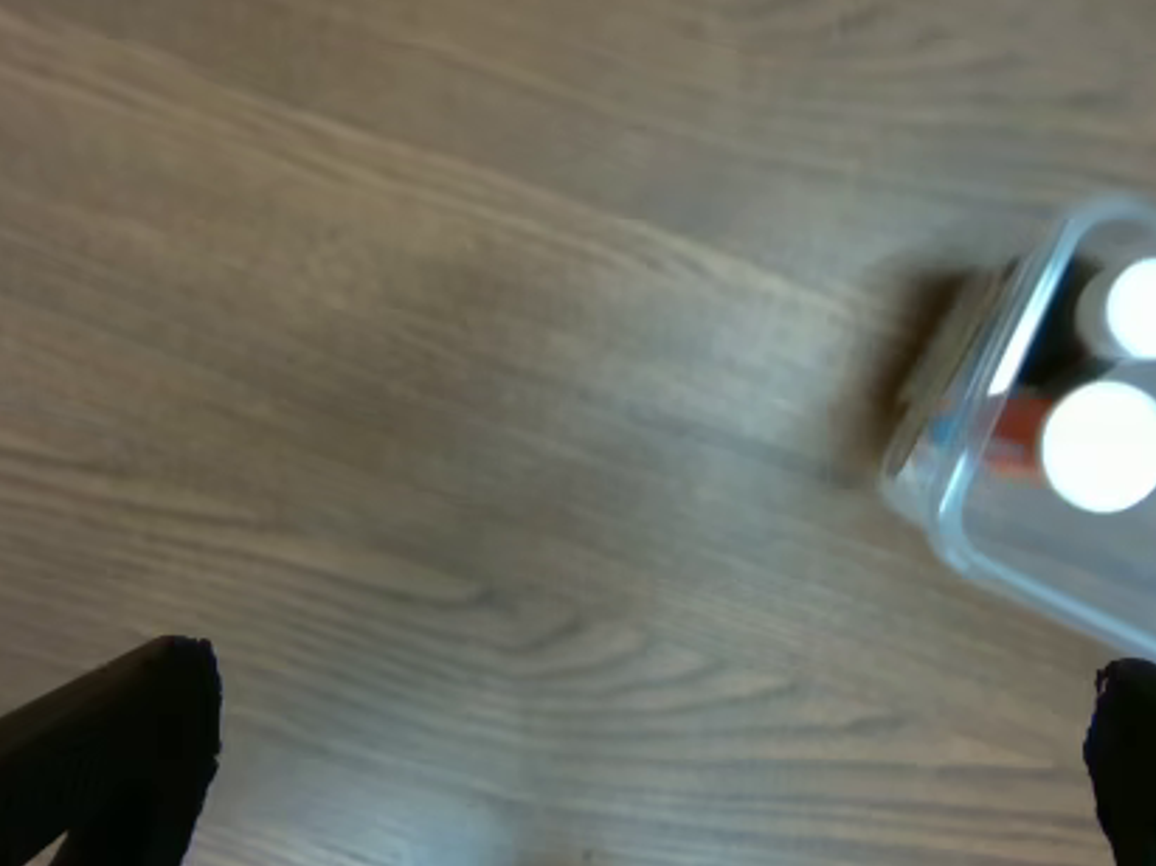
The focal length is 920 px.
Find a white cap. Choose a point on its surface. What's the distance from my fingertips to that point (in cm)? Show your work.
Where the fingertips would meet: at (642, 691), depth ≈ 9.5 cm
White cap: at (1106, 434), depth ≈ 25.7 cm
Forward = object depth - fingertip depth = 25.7 - 9.5 = 16.2 cm
Right of the fingertips ≈ 13.0 cm
Down from the fingertips ≈ -1.5 cm
Distance = sqrt(forward^2 + right^2 + down^2) = sqrt(16.2^2 + 13.0^2 + (-1.5)^2) = 20.8 cm
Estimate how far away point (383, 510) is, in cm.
36.9
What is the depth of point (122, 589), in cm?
36.2
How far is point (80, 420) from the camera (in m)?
0.363
